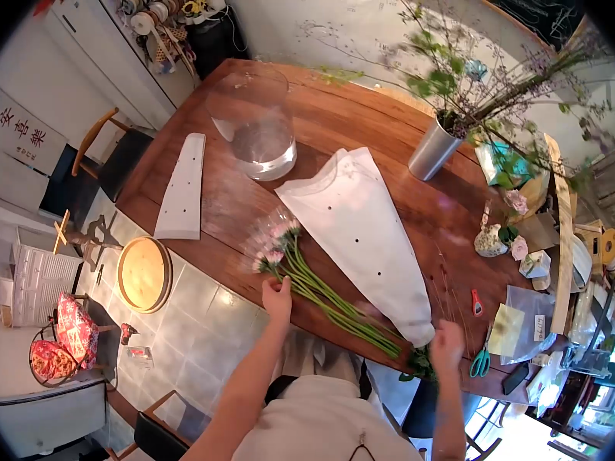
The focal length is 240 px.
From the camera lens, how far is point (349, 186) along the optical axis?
22.81 inches

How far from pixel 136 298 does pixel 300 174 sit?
65.03 inches

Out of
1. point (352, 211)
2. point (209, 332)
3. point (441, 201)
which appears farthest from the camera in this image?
point (209, 332)

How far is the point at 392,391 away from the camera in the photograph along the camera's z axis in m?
1.09

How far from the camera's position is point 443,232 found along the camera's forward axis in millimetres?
640

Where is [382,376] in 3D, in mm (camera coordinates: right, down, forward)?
(456, 875, 1182)

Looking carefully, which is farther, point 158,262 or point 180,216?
point 158,262

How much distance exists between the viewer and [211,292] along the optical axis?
139.0 cm

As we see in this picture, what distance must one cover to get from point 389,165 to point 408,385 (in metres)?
1.22

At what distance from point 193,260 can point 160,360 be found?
4.381ft

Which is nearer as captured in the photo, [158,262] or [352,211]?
[352,211]

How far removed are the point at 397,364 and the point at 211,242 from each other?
0.65m

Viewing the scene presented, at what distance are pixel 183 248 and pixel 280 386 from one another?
505 millimetres

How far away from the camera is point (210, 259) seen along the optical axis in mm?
663

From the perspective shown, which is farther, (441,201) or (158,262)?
(158,262)

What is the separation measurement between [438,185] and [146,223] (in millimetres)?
1002

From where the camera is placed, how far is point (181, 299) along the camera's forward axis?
140.7cm

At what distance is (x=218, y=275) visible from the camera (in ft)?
2.14

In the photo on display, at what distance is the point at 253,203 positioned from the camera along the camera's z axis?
2.308ft

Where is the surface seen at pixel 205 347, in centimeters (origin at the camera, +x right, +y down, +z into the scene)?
(-68.6, 77.9, 134.3)

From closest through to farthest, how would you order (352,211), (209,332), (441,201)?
(352,211) → (441,201) → (209,332)

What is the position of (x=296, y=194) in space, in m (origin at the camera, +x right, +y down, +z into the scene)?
(-0.028, -0.094, 0.620)

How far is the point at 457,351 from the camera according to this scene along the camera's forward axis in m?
0.38
